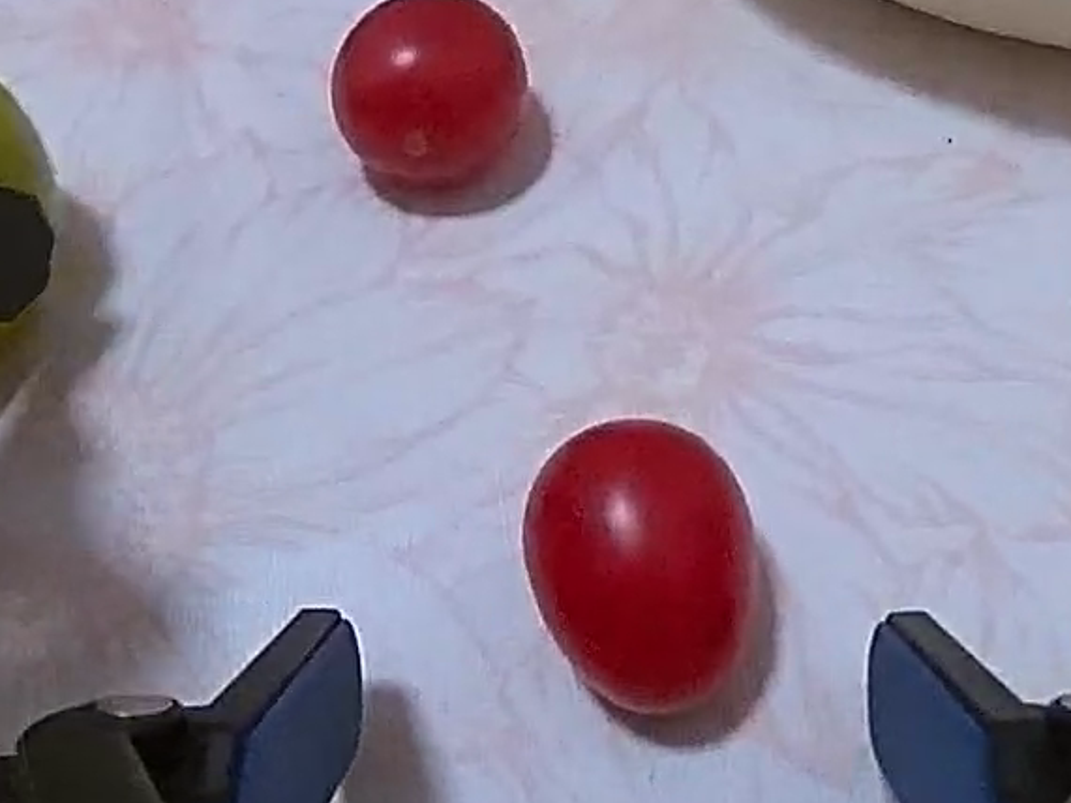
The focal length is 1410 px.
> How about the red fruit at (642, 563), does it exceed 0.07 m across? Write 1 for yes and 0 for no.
0
